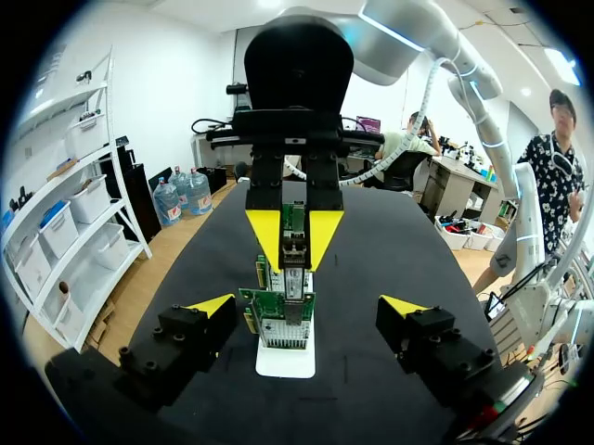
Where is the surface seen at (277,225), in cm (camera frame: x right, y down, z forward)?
(-1.6, -0.1, 10.9)

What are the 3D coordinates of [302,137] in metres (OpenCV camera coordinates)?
(-0.003, -0.064, 0.129)

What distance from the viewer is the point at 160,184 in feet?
4.945

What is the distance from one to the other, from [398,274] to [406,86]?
10.350ft

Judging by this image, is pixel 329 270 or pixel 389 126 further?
pixel 389 126

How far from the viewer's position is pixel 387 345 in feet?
0.800

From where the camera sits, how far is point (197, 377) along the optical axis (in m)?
0.178

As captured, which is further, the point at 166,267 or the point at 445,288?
the point at 166,267

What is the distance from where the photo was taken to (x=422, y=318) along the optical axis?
0.066 meters

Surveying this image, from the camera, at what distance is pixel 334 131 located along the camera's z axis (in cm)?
12.7

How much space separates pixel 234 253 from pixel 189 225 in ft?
5.383

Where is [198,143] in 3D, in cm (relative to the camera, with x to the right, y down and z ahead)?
(-155.5, -120.3, 231.9)

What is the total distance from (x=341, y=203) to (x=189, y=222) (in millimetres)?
2028

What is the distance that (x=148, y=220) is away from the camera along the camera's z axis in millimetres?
1402

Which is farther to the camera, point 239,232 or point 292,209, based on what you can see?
point 239,232

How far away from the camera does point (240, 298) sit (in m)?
0.306

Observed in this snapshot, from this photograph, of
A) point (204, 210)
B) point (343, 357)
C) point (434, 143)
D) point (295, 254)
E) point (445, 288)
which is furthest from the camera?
point (204, 210)

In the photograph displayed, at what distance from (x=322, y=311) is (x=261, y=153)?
0.264m

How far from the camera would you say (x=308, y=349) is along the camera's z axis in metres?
0.239

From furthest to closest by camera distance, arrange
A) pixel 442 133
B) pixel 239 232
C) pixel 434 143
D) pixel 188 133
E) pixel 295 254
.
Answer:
pixel 442 133 → pixel 188 133 → pixel 434 143 → pixel 239 232 → pixel 295 254

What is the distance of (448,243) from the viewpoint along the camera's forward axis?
154.8 cm

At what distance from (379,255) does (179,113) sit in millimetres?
2736

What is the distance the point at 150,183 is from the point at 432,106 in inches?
159.25
